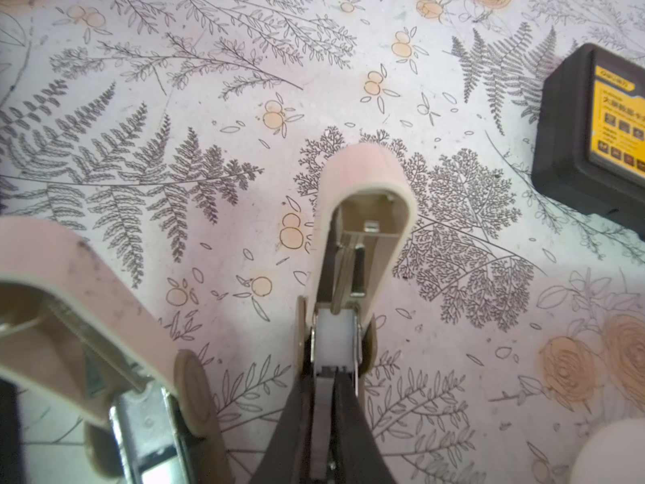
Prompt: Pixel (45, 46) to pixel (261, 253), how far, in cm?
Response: ~14.5 cm

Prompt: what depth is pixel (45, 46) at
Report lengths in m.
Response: ~0.131 m

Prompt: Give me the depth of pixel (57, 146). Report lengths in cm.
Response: ~12.0 cm

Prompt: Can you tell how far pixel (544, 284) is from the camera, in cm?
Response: ~13.8 cm

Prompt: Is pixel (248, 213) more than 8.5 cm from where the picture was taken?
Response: yes

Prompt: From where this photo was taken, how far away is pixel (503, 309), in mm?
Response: ~132 mm

